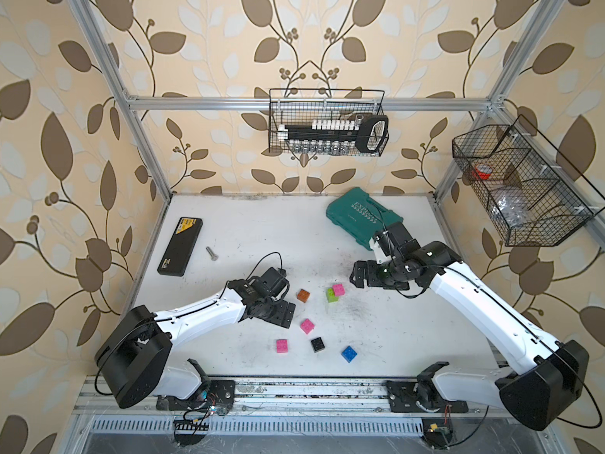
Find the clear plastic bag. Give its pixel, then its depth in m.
(512, 208), 0.710 m
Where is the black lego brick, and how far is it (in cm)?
(317, 343), 82.5 cm
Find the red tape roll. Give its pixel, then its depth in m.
(482, 171), 0.816 m
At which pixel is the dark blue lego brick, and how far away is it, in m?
(348, 354), 0.813 m
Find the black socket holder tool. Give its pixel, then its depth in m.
(370, 134), 0.856 m
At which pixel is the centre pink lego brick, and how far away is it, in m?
(307, 326), 0.869 m
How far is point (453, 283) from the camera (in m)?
0.49
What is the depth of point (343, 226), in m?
1.08
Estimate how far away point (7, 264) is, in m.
0.56
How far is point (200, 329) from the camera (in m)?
0.51
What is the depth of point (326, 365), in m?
0.81
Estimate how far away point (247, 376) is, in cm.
80.2
